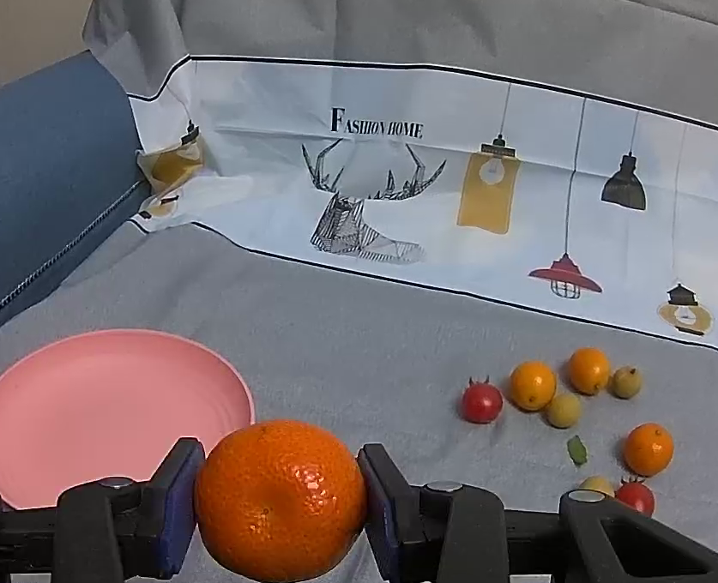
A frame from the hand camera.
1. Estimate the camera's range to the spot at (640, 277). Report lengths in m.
About 0.665 m
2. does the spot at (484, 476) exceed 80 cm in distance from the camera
No
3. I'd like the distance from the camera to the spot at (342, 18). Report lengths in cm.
About 70.5 cm
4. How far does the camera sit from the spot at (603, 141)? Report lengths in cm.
About 71.2 cm
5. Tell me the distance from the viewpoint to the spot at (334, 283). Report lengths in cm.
About 62.4 cm
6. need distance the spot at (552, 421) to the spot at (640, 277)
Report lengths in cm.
About 27.2 cm
